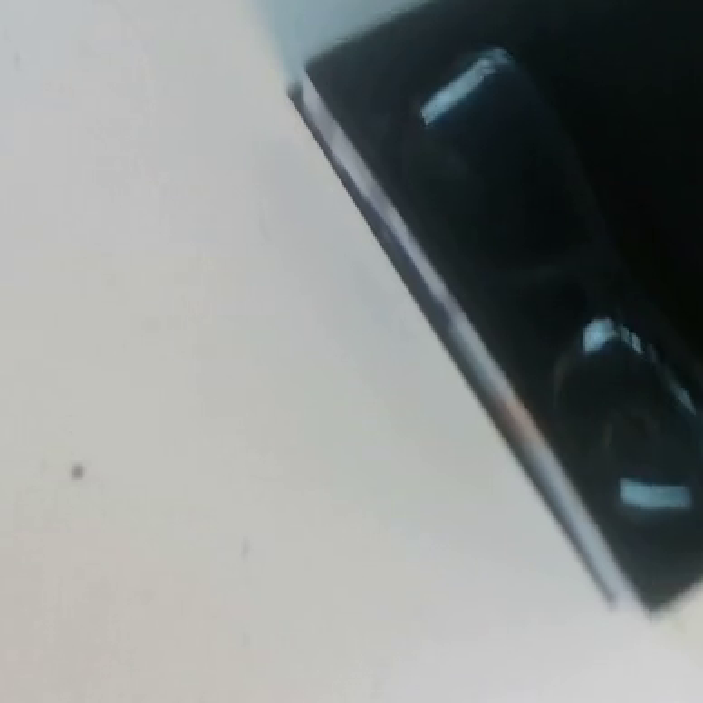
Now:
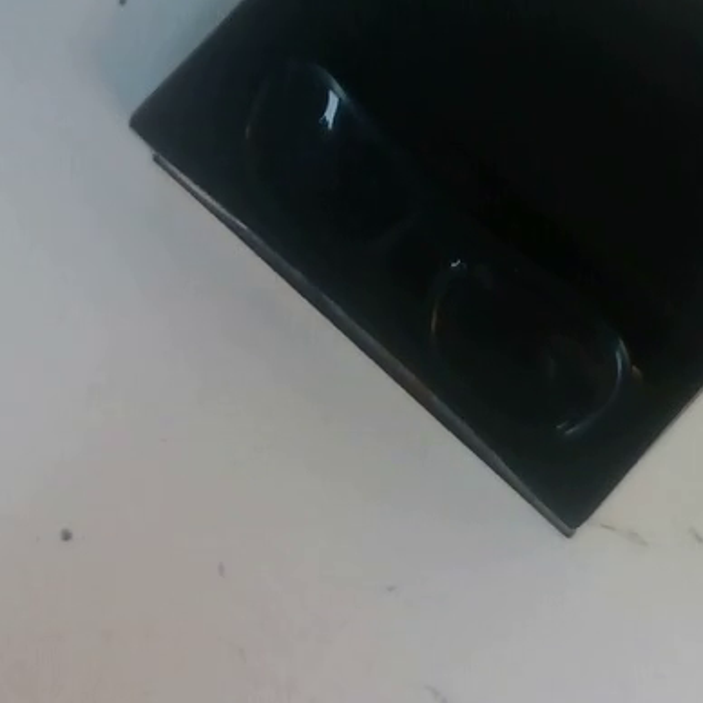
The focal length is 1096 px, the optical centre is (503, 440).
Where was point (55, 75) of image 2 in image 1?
out of view
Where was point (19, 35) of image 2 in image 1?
out of view
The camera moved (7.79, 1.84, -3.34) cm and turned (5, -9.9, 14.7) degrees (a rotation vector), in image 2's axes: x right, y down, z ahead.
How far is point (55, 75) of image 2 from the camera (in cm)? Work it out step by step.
Match in image 1: out of view, so can't triangulate
Depth by eye ≈ 36.4 cm
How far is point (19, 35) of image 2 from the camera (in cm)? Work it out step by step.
Match in image 1: out of view, so can't triangulate
Depth by eye ≈ 36.6 cm
